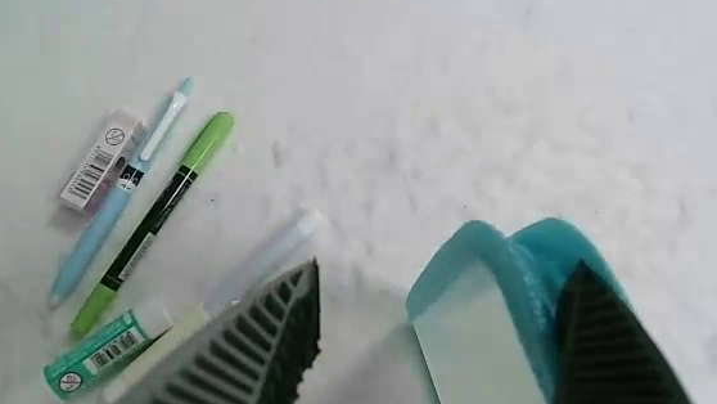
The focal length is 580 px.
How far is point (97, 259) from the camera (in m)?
0.30
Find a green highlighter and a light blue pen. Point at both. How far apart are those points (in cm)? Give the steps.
Green highlighter: pixel (212, 135), depth ≈ 31.9 cm
Light blue pen: pixel (75, 266), depth ≈ 29.7 cm
Difference across the image ≈ 9.4 cm
Depth difference = 31.9 − 29.7 = 2.2 cm
Straight-line distance = √(difference across the image² + depth difference²) = √(9.4² + 2.2²) = 9.7 cm
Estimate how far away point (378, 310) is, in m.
0.30
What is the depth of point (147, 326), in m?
0.28
